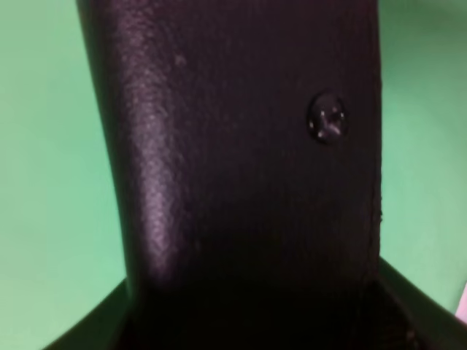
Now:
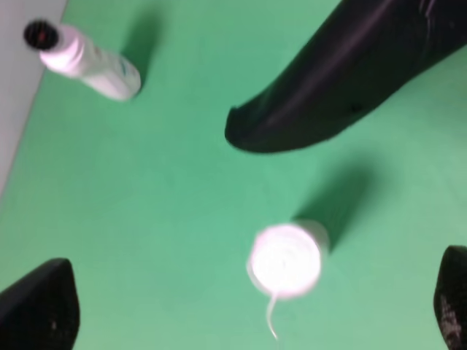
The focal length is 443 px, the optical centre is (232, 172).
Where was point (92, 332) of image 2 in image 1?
out of view
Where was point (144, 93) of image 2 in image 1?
out of view
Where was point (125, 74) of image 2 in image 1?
out of view
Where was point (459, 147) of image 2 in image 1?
[389, 104]
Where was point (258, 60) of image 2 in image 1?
out of view
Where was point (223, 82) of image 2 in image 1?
out of view
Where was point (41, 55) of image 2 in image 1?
out of view
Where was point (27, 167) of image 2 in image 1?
out of view
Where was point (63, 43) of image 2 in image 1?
out of view
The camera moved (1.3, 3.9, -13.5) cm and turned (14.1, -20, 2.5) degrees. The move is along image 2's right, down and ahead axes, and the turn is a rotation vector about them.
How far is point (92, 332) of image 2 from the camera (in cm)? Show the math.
Match in image 1: out of view, so can't triangulate
Estimated depth ≈ 49.5 cm
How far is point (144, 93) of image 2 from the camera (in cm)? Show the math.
Match in image 1: out of view, so can't triangulate
Estimated depth ≈ 48.6 cm
